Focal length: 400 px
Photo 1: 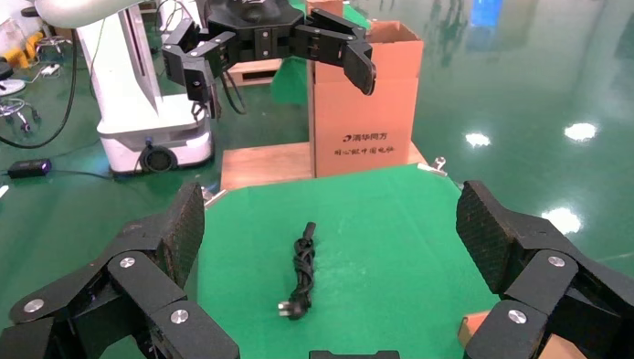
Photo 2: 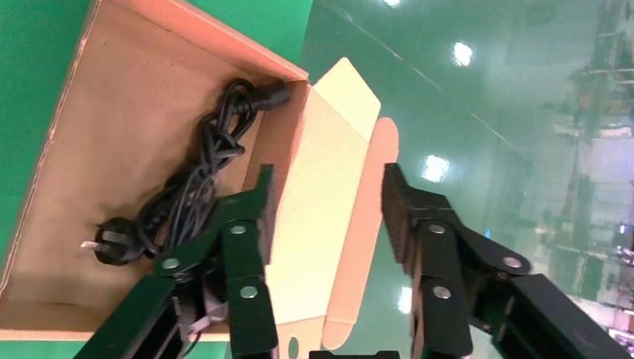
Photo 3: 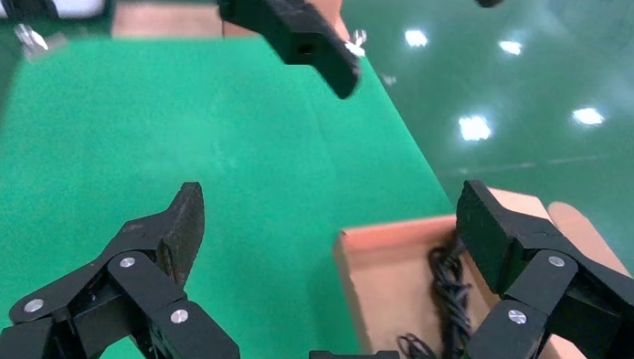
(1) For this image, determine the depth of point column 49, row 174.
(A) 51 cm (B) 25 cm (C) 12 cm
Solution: A
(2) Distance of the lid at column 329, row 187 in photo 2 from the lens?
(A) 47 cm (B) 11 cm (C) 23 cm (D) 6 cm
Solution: A
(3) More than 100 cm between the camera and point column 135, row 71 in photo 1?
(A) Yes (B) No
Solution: A
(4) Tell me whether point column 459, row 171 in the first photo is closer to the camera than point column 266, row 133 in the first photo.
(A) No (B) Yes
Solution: B
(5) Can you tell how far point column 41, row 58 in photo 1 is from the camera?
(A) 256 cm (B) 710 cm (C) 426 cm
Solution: C
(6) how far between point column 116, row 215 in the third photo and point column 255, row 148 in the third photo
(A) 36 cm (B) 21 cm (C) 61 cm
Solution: B
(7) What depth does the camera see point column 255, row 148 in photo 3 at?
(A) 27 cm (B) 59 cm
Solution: B
